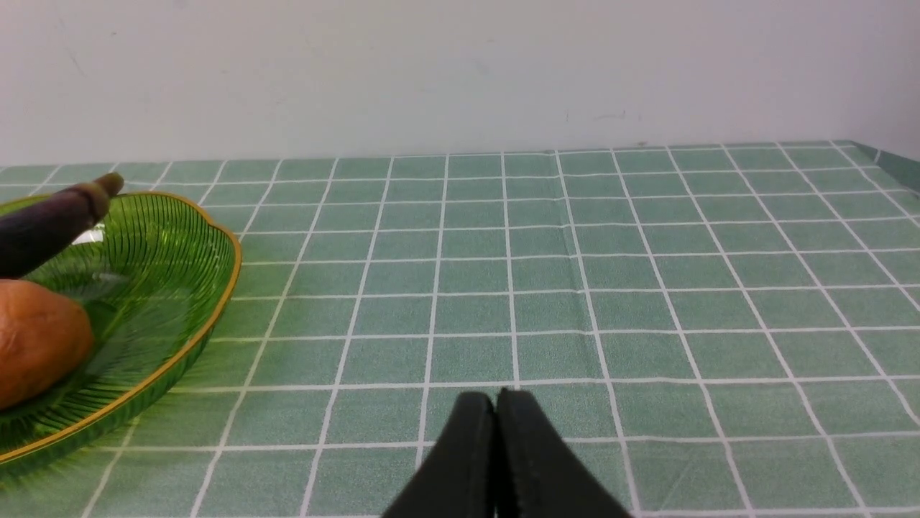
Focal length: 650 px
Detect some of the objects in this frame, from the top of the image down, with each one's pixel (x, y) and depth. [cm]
- dark purple eggplant: [31, 235]; 38.1 cm
- green plate: [154, 279]; 46.1 cm
- orange-brown potato: [45, 334]; 33.8 cm

